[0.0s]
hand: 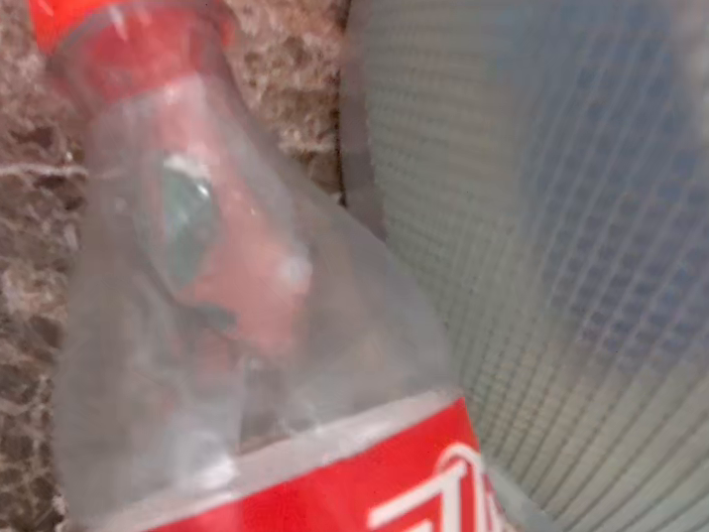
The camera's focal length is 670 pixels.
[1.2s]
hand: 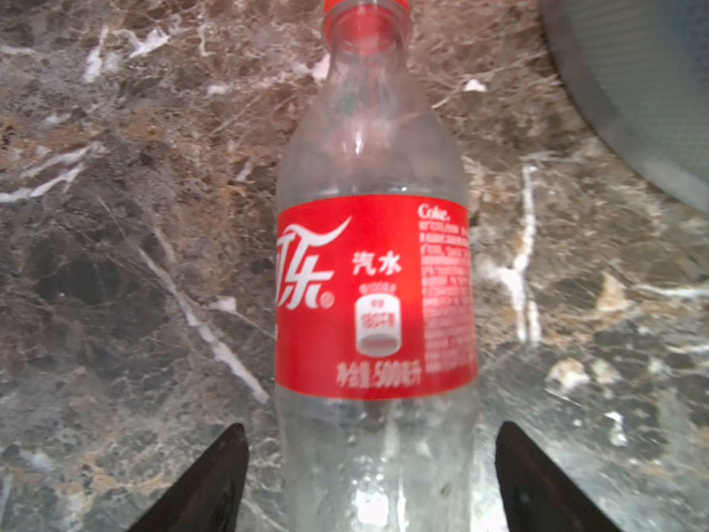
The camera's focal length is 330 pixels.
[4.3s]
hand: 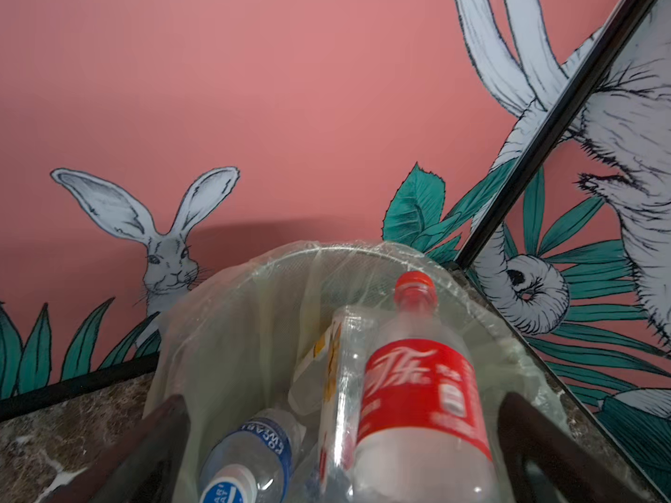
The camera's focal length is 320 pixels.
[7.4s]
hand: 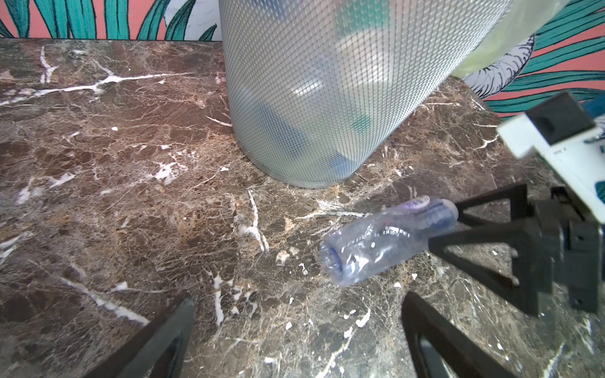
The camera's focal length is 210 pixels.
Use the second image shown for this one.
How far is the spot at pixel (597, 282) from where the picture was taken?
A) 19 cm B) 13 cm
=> B) 13 cm
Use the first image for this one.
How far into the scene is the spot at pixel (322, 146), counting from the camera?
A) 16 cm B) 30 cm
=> A) 16 cm
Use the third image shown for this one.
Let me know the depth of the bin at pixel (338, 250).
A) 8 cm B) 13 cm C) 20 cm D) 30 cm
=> D) 30 cm
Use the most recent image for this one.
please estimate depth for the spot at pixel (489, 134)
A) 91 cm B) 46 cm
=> B) 46 cm
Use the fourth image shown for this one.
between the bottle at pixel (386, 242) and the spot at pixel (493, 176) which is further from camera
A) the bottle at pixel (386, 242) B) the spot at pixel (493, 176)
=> B) the spot at pixel (493, 176)
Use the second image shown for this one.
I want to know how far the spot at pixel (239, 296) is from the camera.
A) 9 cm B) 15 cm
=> B) 15 cm
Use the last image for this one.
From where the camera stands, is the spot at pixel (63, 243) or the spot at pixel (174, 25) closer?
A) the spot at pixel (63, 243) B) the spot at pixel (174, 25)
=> A) the spot at pixel (63, 243)
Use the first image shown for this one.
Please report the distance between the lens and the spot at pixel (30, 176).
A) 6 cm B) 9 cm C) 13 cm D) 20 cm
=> C) 13 cm
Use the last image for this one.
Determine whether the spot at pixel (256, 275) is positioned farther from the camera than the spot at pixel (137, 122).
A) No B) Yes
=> A) No
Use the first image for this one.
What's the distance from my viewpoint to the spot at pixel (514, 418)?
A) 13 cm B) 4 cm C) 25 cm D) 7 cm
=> A) 13 cm
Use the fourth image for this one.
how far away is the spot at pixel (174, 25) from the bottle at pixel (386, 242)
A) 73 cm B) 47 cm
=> B) 47 cm
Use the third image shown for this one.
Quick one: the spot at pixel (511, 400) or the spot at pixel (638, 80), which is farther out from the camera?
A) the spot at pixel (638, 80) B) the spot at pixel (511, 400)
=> A) the spot at pixel (638, 80)
